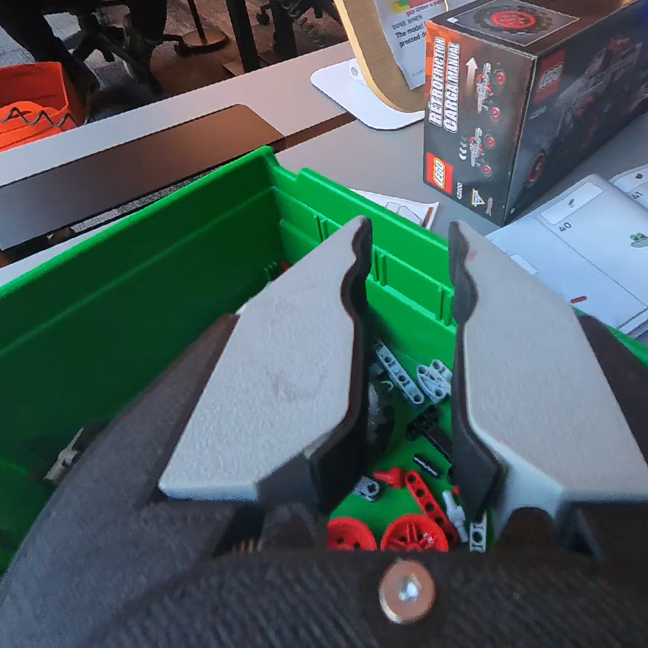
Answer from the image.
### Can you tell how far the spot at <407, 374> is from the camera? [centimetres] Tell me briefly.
28 cm, roughly.

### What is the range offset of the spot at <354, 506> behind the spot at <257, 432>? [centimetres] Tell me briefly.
Roughly 18 cm farther from the camera.

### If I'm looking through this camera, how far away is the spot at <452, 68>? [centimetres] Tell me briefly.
Around 30 cm.

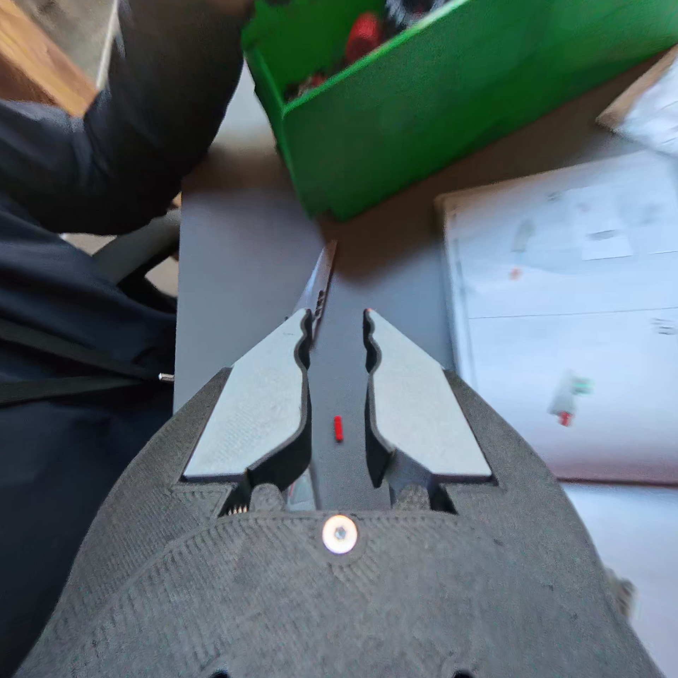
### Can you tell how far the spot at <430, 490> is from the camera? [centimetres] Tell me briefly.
6 cm, roughly.

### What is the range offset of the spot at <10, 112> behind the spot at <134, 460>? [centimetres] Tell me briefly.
Roughly 19 cm farther from the camera.

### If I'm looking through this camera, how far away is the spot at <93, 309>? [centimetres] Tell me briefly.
Around 27 cm.

